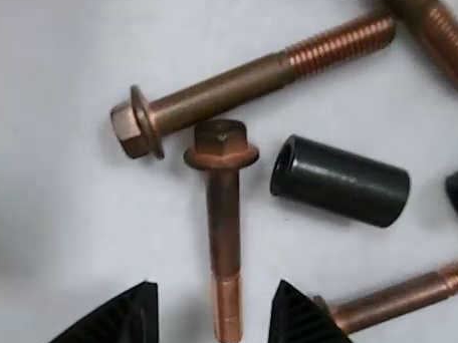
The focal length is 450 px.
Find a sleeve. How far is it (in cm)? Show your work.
Position in the image: (340, 180)
Edges: (275, 162), (406, 203)
Span in the image = sqrt((406 - 275)^2 + (203 - 162)^2) = 137 px
Physical span: about 3.7 cm
Distance from the camera = focal length * physical span / span in the image = 450 * 3.7 / 137 = 12.2 cm
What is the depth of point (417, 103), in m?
0.127
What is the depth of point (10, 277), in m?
0.157
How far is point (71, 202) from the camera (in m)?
0.145
